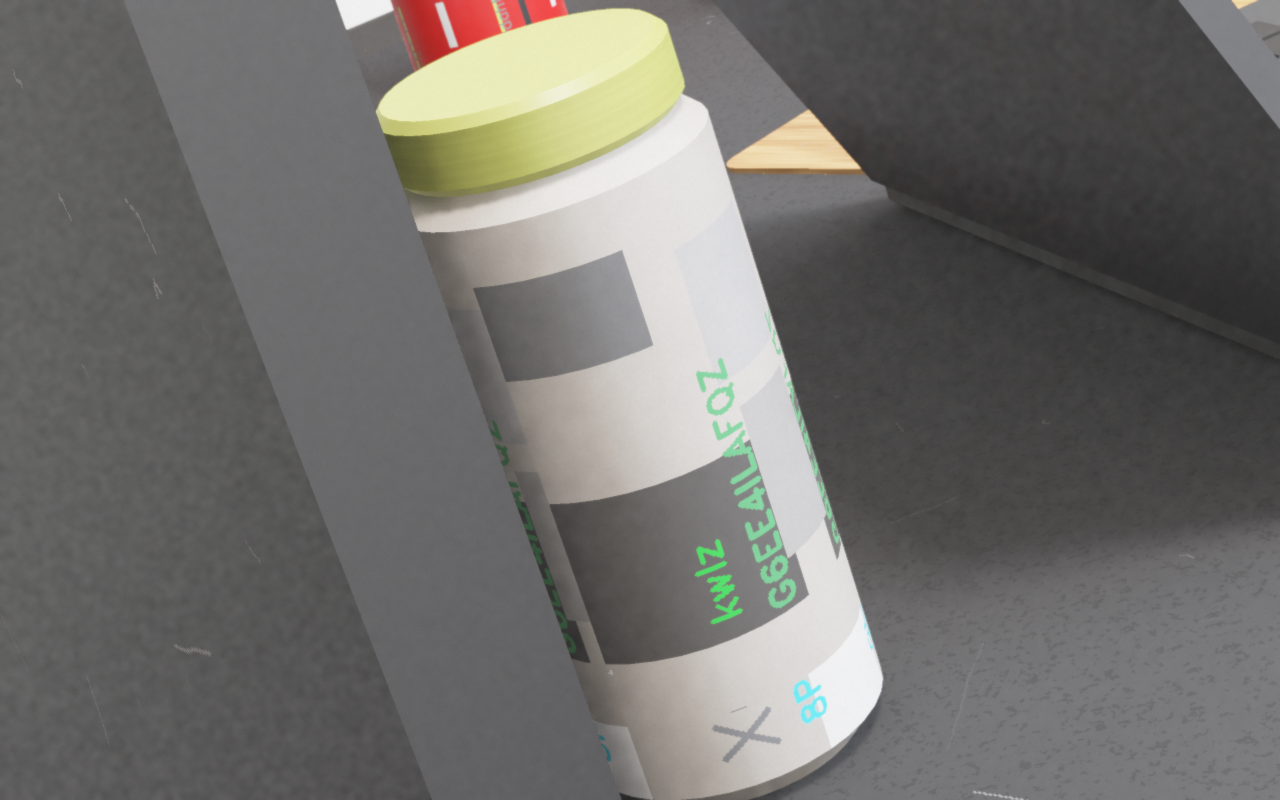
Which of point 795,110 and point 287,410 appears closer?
point 287,410

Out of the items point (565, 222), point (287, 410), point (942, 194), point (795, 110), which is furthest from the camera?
point (795, 110)

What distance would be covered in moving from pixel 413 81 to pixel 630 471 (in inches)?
3.39

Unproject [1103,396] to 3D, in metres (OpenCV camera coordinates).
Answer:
(0.112, -0.001, 0.678)

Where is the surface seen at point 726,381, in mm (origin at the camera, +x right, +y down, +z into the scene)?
(16, -3, 524)

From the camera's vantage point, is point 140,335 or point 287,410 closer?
point 287,410

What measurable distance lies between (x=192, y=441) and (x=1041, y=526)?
1.056ft

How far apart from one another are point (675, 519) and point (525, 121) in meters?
0.081

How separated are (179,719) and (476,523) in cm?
16.8

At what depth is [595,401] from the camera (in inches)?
20.35

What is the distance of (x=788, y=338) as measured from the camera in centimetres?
77.7

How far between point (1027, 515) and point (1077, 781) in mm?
117

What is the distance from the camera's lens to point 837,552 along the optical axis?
555mm

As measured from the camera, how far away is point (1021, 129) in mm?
672

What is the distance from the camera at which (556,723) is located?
30.8cm

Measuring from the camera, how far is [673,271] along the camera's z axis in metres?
0.514

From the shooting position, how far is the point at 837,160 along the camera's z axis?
2.956 feet

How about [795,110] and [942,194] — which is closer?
[942,194]

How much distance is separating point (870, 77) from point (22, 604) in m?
0.277

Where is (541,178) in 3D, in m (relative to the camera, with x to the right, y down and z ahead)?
(-0.018, -0.040, 0.506)

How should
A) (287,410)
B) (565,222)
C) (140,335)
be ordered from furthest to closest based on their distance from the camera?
(565,222) > (140,335) > (287,410)

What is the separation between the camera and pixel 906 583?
2.033 ft

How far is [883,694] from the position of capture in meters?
0.577
